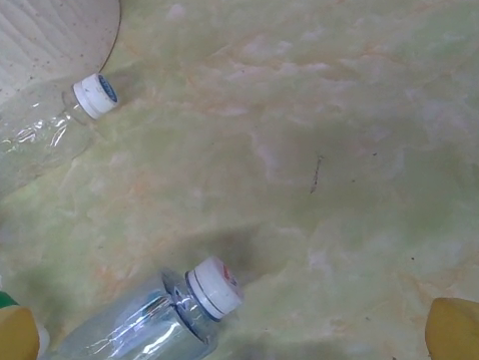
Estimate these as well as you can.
Does moving the white cap at 212,282 a short way to the left in the image take it farther from the white-capped bottle at 41,128? no
Suppose someone exchanges the positions of the white cap at 212,282 and the white-capped bottle at 41,128; where would the white cap at 212,282 sit relative to the white-capped bottle at 41,128 in the photo, left or right? left
After turning the picture upside down, would the white cap at 212,282 end up nearer the bottom edge than the white-capped bottle at 41,128? no
